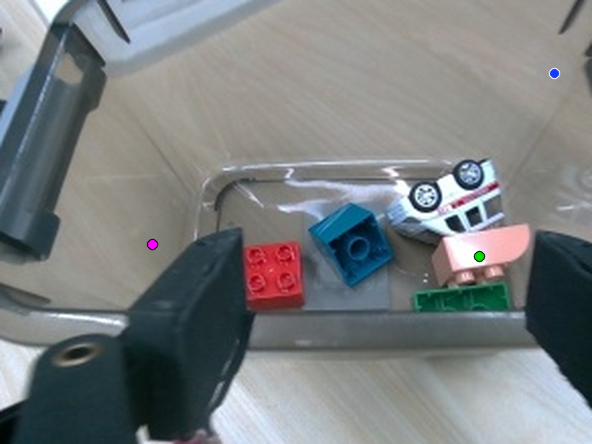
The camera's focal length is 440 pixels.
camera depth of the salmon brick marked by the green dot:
21.9 cm
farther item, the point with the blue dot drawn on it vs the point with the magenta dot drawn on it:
The point with the magenta dot drawn on it
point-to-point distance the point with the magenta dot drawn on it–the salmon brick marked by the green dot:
18.0 cm
